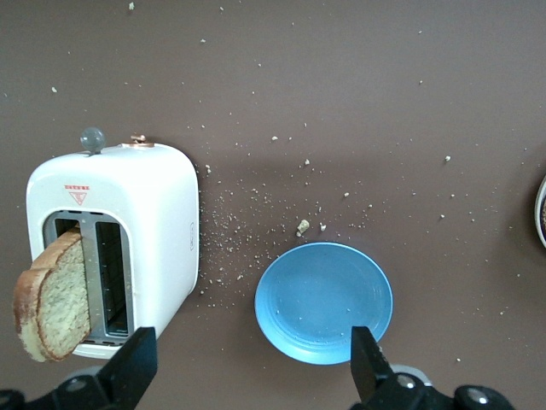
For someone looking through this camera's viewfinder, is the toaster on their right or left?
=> Left
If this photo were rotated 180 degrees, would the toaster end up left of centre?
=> No
